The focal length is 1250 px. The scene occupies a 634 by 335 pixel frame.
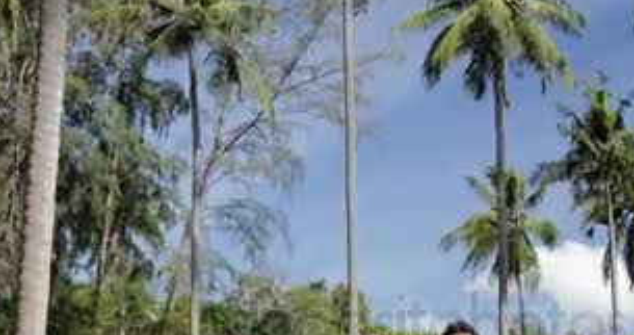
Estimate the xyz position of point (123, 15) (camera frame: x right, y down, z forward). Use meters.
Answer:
(-4.58, -3.61, 30.37)

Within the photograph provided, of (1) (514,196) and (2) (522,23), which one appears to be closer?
(2) (522,23)

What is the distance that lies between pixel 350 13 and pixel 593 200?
14.6 metres

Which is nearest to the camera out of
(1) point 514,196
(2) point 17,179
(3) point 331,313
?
(2) point 17,179

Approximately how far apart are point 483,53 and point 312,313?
8726 millimetres

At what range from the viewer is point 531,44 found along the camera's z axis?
30.4m

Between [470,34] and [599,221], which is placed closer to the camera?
[470,34]

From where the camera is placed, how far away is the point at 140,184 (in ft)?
110

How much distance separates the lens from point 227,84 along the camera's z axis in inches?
1249

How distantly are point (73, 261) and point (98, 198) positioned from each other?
2461 millimetres

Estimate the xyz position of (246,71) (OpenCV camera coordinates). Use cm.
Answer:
(-170, -232, 3069)

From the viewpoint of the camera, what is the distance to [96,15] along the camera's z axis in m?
30.0

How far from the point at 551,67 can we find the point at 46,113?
71.7 ft

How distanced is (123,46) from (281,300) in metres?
7.84

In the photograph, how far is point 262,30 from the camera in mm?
31117

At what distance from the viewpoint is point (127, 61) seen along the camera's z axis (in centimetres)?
3193

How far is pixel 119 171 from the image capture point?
32.9 meters

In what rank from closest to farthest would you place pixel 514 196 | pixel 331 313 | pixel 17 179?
pixel 17 179 → pixel 331 313 → pixel 514 196

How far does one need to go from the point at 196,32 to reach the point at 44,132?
20.7 m

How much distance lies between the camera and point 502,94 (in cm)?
3087

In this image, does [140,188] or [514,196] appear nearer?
[140,188]

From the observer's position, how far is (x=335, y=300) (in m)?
37.4

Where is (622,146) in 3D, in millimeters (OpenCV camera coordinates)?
(9271, -640, 37333)
